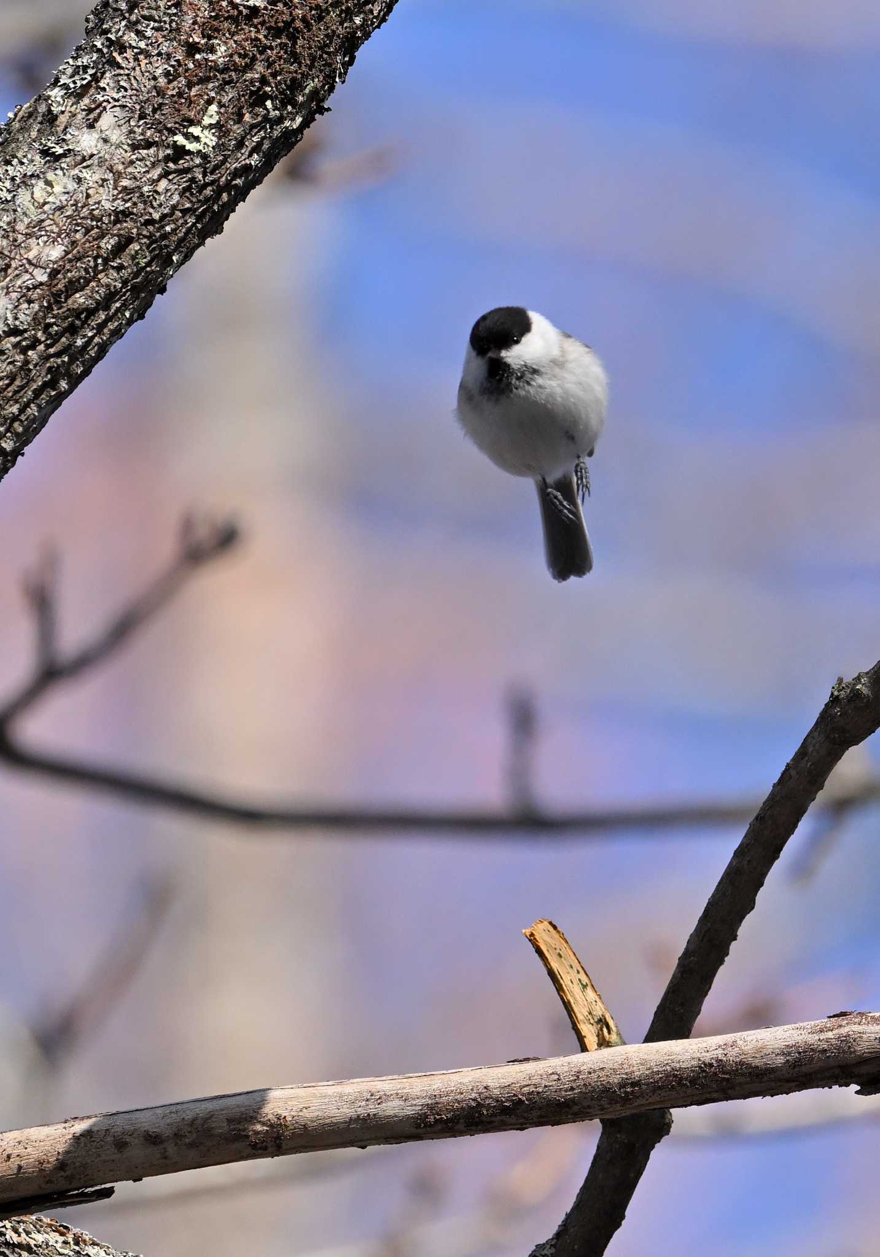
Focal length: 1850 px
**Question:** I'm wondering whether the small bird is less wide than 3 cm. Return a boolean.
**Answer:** false

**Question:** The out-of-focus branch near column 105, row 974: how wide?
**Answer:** approximately 1.8 cm

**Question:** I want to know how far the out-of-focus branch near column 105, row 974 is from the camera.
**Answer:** approximately 80.1 cm

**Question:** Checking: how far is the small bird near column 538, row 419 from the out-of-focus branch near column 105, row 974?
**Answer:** approximately 31.1 cm

